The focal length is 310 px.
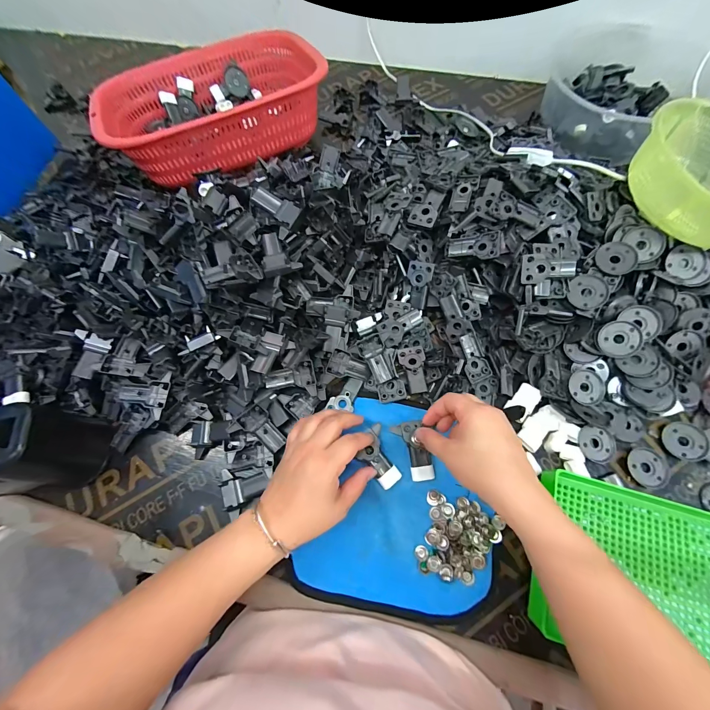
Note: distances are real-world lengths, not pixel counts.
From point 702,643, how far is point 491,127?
27.38 inches

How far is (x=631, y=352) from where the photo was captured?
1.202 ft

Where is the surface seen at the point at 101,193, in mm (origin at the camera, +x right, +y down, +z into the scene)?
(-404, -257, 500)

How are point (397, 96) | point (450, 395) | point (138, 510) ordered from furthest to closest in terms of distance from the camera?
point (397, 96) > point (138, 510) > point (450, 395)

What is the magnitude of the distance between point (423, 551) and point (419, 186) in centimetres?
44.3

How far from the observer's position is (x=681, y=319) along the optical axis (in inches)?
15.11

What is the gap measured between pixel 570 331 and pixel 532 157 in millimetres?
234

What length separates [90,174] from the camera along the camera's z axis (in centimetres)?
52.1

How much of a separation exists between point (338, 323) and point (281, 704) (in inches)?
12.72

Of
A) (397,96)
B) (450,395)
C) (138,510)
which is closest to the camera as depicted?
(450,395)

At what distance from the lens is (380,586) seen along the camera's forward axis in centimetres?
32.3

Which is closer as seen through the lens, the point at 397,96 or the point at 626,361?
the point at 626,361

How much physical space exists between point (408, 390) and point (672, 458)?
1.010ft

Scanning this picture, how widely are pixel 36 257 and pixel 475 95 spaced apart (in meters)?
0.769

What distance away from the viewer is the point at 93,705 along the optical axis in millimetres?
216

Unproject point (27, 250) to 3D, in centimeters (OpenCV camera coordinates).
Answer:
(-45.1, -14.3, 43.2)

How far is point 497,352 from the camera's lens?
0.407 meters

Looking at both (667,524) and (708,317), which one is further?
(708,317)

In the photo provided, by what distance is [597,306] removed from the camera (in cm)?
37.3

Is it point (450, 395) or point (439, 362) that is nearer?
point (450, 395)

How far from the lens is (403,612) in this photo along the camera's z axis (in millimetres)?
323

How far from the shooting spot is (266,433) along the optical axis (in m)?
0.362

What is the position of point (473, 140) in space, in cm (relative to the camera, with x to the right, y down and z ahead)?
(20.0, -36.1, 53.0)
